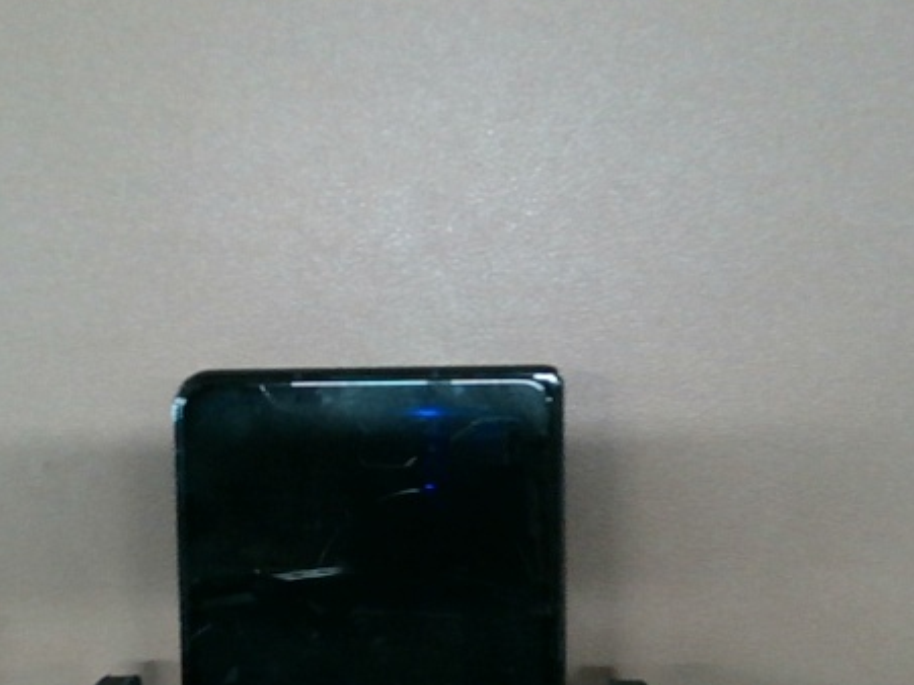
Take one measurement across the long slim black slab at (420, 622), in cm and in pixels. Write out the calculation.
Real span ≈ 6.9 cm
Edges: (181, 625), (564, 621)
Span in the image = √((564 - 181)² + (625 - 621)²) = 383 px
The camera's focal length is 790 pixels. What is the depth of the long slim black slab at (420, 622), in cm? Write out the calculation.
Distance from the camera = focal length · real span / span in the image = 790 · 6.9 / 383 = 14.2 cm
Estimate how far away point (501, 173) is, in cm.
14.9
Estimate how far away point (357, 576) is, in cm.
14.0
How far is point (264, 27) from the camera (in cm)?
14.7
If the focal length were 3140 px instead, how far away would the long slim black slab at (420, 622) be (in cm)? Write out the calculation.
Distance from the camera = focal length · real span / span in the image = 3140 · 6.9 / 383 = 56.6 cm
